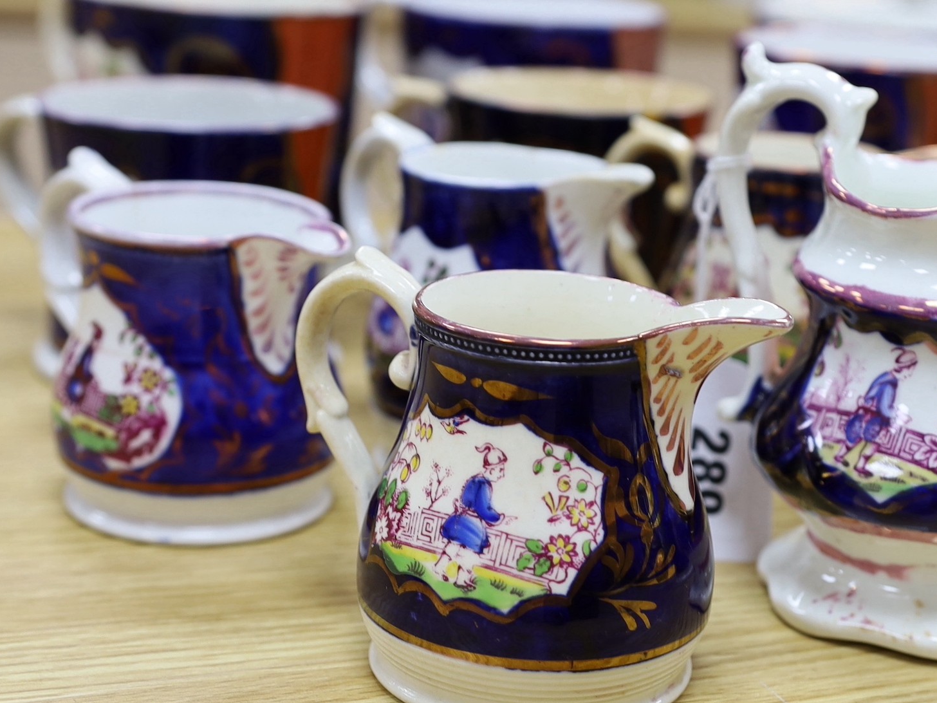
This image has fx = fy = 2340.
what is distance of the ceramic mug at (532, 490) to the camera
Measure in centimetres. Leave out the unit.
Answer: 53.7
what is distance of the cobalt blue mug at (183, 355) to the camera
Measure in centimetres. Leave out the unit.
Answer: 63.1
